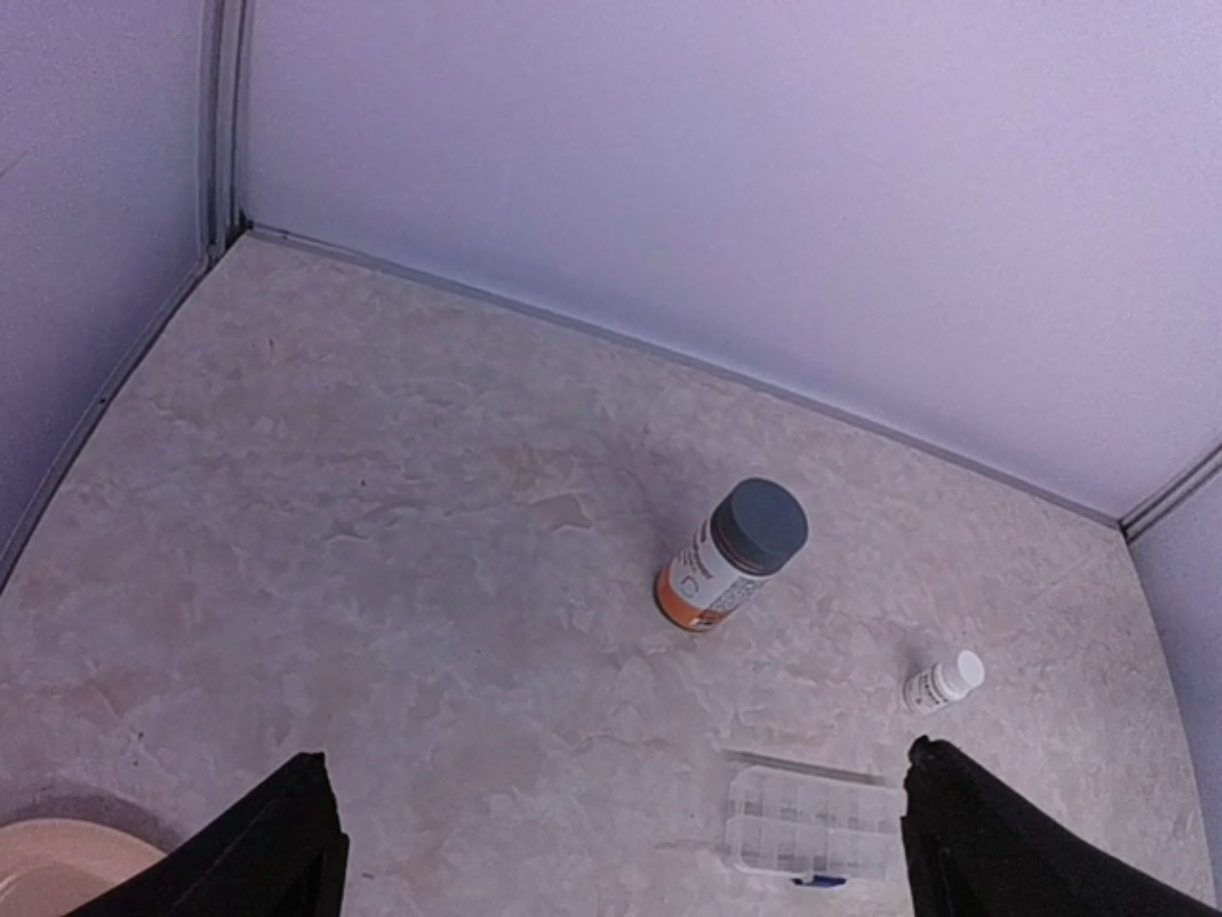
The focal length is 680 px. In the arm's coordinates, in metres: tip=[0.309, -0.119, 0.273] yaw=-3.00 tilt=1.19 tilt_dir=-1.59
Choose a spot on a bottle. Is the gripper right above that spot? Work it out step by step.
Bottle: at (730, 554)
Going straight down, the gripper lands at: (425, 882)
Error right in the image: about 0.139 m
Error up in the image: about 0.174 m
Image right, in the arm's axes = (cos(yaw), sin(yaw)) = (cos(-3.00), sin(-3.00)) = (-0.990, -0.141)
Image up, in the arm's axes = (-sin(yaw), cos(yaw)) = (0.141, -0.990)
Move = error right * image right + error up * image up = 0.139 * (-0.990, -0.141) + 0.174 * (0.141, -0.990) = (-0.113, -0.192) m
Goal = tip + move = (0.309, -0.119) + (-0.113, -0.192) = (0.196, -0.311) m
Length of the move = sqrt((-0.113)^2 + (-0.192)^2) = 0.223 m
Lined up (within 0.02 m)? 0.223 >= 0.02, so no
